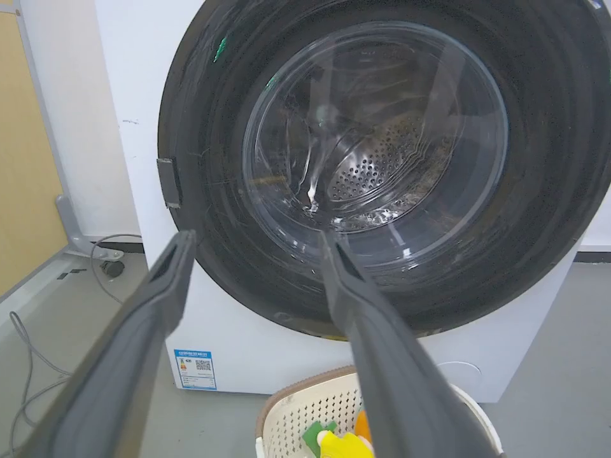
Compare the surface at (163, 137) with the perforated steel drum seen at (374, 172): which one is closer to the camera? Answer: The surface at (163, 137).
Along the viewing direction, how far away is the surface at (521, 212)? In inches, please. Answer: Approx. 15.1 in.
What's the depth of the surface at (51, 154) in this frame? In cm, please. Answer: Approx. 83.6 cm.
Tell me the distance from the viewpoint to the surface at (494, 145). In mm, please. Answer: Approx. 388 mm.
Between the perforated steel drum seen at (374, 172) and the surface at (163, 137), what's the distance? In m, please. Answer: Approx. 0.290 m.
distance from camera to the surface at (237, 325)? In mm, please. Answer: Approx. 507 mm.
